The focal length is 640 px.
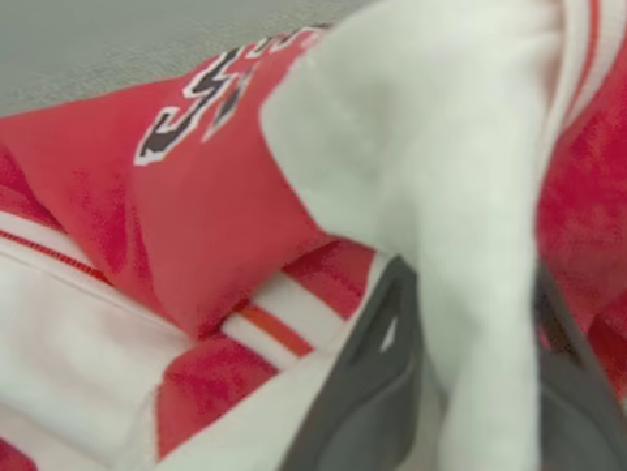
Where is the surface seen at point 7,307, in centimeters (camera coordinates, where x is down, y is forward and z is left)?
(1.5, 14.4, 6.2)

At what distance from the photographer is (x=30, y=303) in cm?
14.6

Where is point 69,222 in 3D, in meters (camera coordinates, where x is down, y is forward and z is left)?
(-0.003, 0.166, 0.057)

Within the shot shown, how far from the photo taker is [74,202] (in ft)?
0.56

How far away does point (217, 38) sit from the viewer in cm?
31.0

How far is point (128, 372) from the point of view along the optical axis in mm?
142

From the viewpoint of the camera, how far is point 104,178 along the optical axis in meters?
0.17

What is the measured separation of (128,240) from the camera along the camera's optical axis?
159 mm

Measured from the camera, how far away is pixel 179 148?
14.2cm

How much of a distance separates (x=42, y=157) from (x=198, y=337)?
0.244ft

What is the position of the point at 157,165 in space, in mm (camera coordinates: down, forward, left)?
(-15, 144, 32)

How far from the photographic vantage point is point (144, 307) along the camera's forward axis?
15.6 cm

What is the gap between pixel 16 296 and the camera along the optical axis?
146 mm
